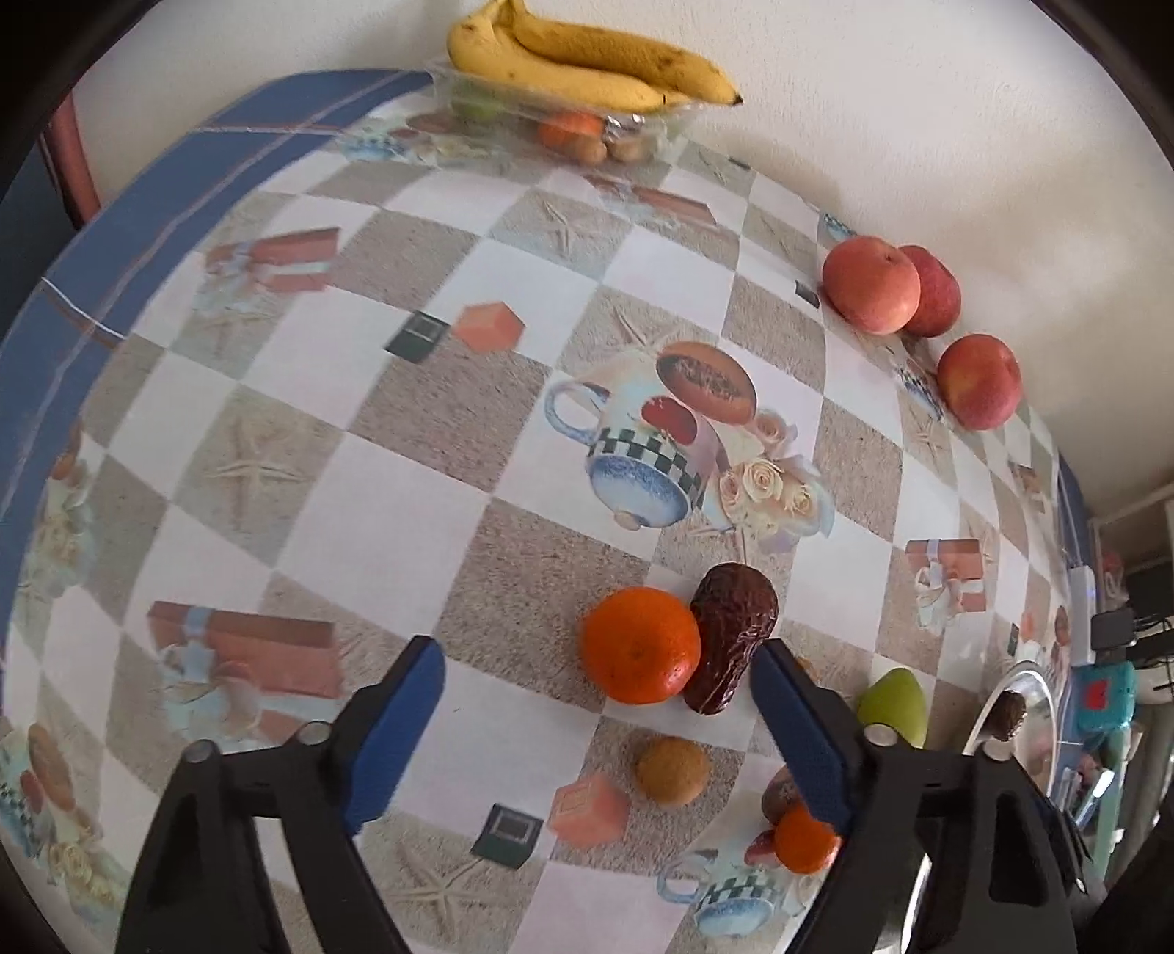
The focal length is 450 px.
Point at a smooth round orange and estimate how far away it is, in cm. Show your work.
Location: (637, 641)
Edges: (580, 645), (701, 645)
Size in pixels = 701 - 580 = 121 px
True size ≈ 3.9 cm
Distance from the camera = focal length × true size / size in pixels = 450 × 3.9 / 121 = 14.5 cm
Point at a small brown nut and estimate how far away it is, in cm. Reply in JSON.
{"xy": [674, 766], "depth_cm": 13.6}
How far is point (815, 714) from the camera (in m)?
0.077
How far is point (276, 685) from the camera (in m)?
0.126
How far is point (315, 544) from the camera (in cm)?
14.5
